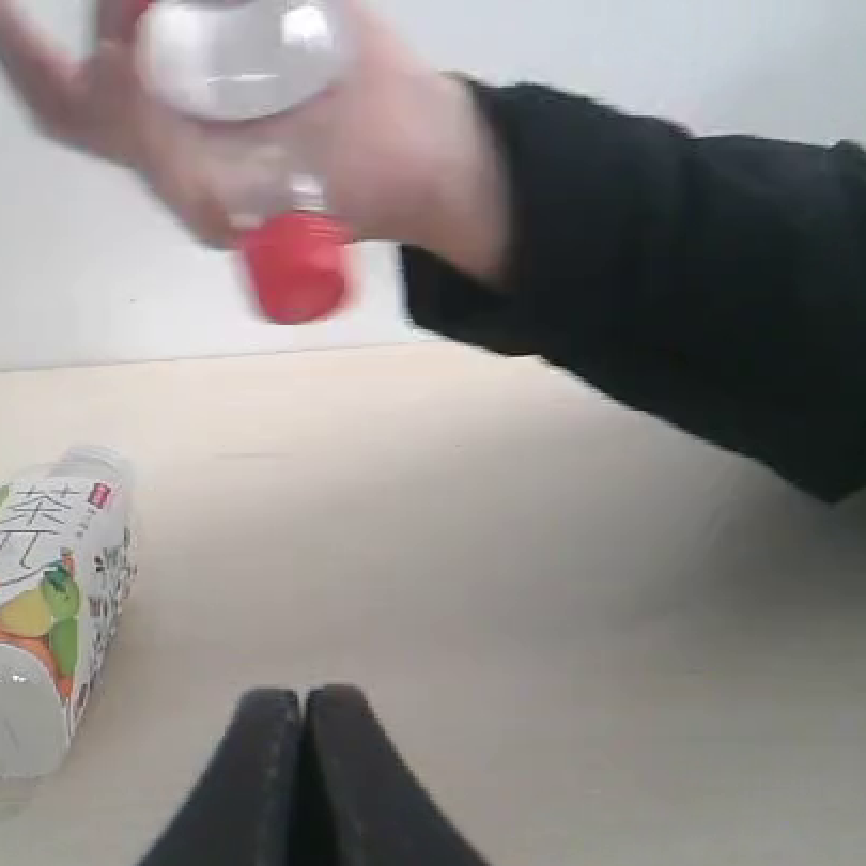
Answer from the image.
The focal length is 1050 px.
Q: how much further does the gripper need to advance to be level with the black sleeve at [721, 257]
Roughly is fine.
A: 9 inches
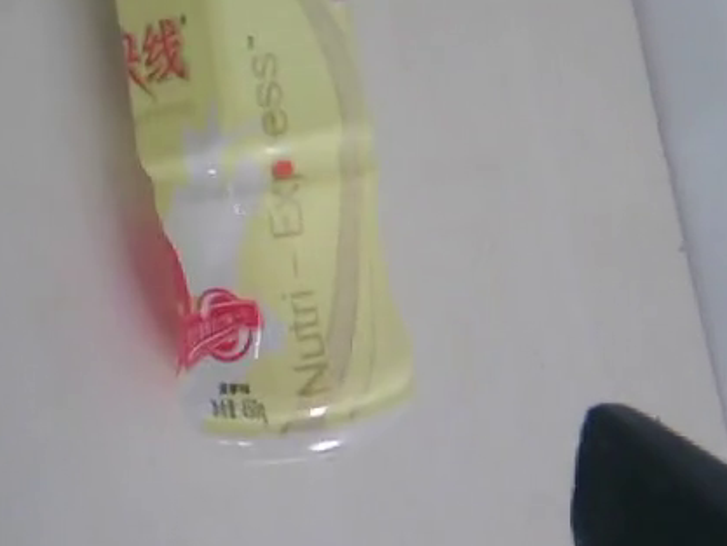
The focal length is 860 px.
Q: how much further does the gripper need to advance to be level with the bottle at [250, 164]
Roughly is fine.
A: 4 inches
